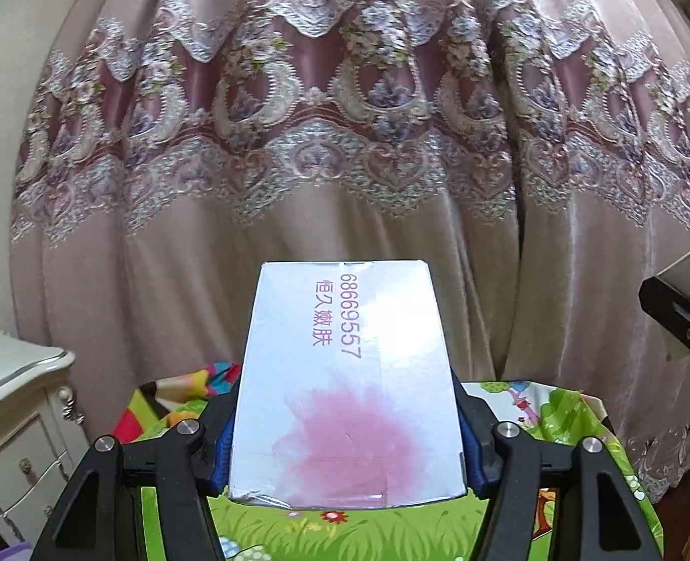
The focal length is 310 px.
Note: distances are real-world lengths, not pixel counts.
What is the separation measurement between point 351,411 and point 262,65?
668mm

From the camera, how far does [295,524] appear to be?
33.4cm

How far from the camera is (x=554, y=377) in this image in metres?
0.64

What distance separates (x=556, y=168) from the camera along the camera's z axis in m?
0.49

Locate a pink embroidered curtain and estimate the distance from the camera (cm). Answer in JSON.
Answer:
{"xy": [352, 138], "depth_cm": 57.7}

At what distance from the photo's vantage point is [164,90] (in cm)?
52.3

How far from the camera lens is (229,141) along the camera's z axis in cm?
57.8

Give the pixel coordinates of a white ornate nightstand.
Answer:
[5,409]

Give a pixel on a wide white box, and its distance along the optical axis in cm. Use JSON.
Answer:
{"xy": [346, 379], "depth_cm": 8.9}

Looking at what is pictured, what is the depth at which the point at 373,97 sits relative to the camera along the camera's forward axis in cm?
53.3

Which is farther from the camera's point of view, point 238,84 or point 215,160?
point 215,160

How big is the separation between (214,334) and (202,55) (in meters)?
0.72

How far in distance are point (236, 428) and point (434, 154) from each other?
0.59 m

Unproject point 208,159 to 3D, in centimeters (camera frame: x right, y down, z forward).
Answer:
(-31.7, -28.2, 63.3)

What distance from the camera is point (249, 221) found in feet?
1.97

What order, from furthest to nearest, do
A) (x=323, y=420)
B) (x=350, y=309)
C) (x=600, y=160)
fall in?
(x=600, y=160) → (x=350, y=309) → (x=323, y=420)

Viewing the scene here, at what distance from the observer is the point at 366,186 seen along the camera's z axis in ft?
1.93

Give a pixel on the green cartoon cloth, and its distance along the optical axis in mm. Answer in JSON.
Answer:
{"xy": [331, 545], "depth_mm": 297}

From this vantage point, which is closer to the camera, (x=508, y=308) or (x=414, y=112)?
(x=414, y=112)

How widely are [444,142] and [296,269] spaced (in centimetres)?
64.6

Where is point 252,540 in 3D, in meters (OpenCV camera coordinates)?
(-0.125, 0.347, 0.292)
